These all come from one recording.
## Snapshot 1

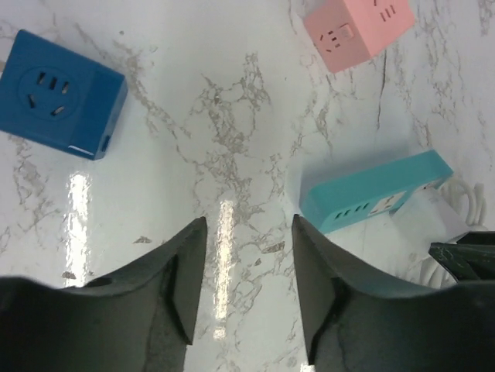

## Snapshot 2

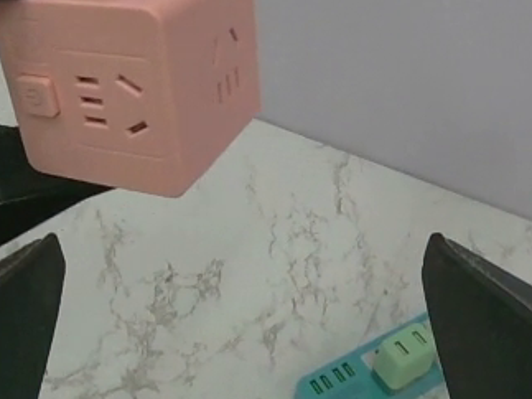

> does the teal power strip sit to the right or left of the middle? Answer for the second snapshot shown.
right
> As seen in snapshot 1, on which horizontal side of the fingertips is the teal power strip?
right
